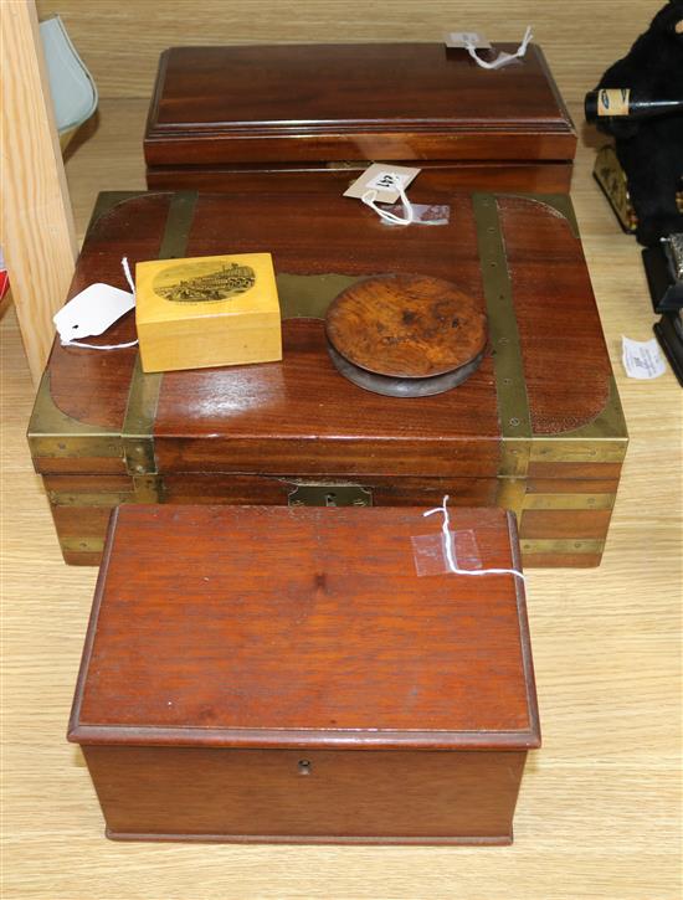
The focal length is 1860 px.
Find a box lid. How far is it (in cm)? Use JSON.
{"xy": [303, 632], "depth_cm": 113.9}
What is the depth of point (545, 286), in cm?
135.3
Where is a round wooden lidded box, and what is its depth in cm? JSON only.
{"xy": [405, 335], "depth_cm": 127.5}
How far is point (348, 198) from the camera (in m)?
1.439
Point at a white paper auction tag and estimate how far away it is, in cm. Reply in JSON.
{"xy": [92, 312], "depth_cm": 131.2}
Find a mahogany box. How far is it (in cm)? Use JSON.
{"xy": [327, 416], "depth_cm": 124.8}
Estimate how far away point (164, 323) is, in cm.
124.7
